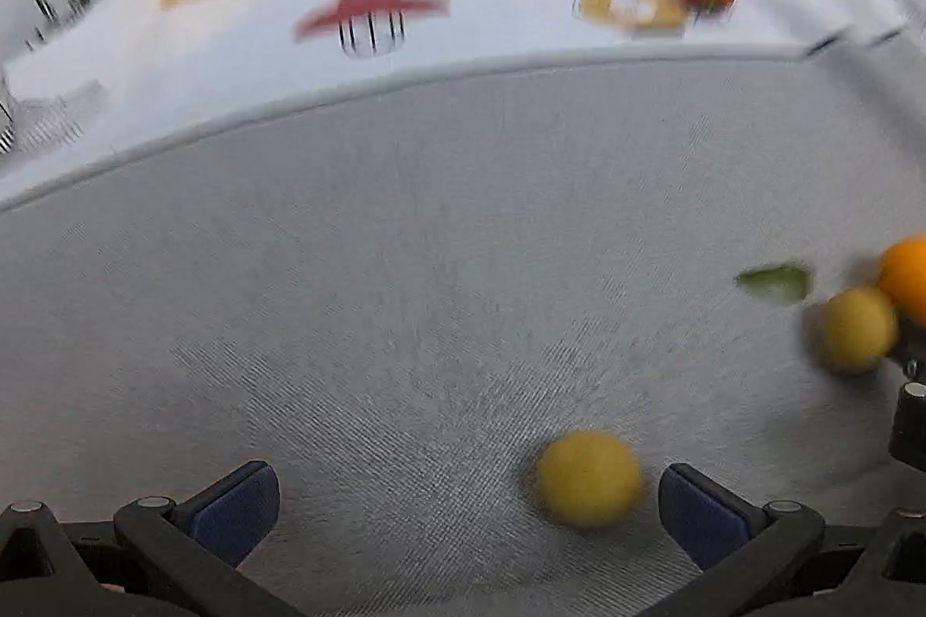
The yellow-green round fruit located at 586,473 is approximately 0.027 m in width.
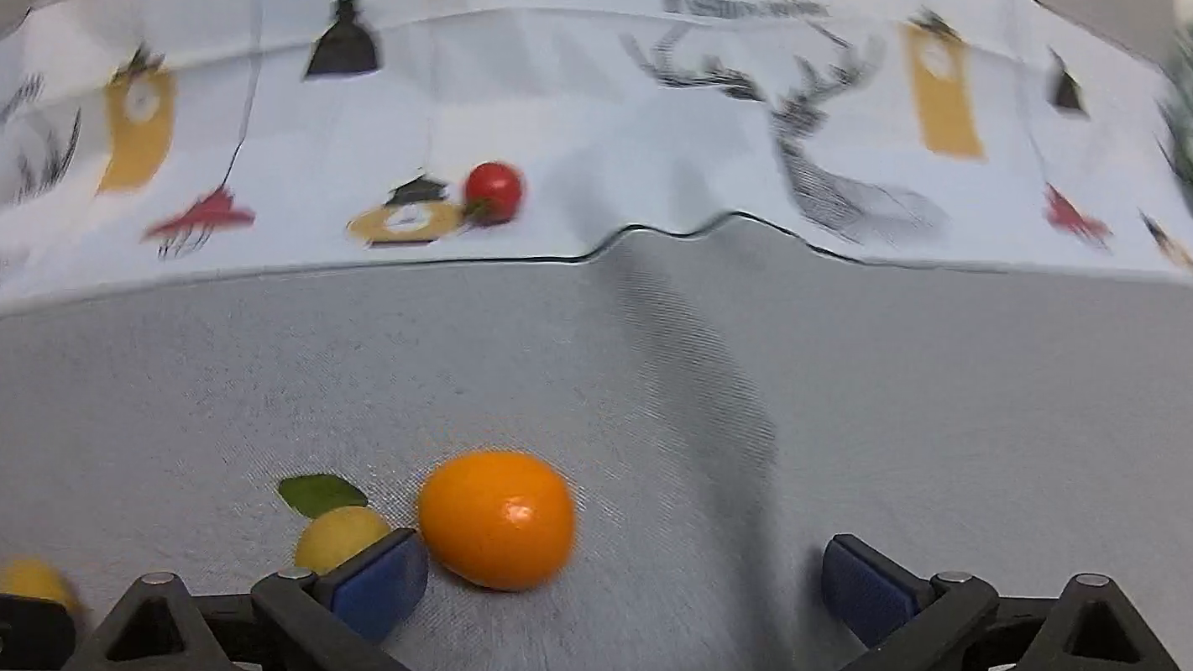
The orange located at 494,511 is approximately 0.040 m in width.
